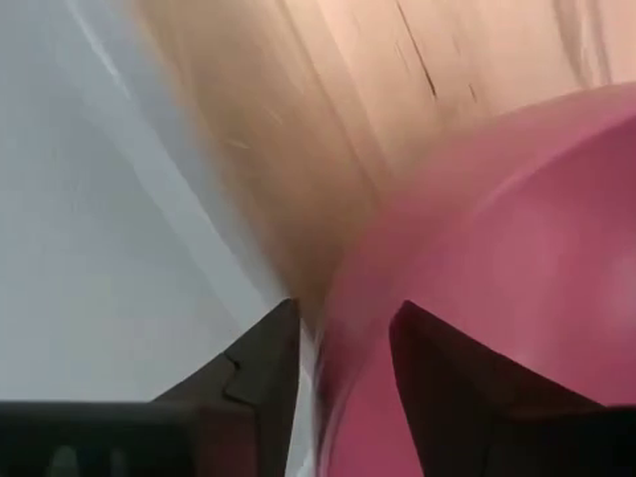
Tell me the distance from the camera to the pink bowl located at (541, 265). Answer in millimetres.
145
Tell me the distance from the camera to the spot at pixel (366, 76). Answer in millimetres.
130
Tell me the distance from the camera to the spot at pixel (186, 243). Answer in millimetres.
134
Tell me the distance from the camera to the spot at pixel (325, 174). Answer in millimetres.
139
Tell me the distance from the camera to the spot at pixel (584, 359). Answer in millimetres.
156
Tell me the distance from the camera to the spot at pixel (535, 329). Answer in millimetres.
155
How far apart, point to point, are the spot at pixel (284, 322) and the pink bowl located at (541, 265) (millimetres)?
99
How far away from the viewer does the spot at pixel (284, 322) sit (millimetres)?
89
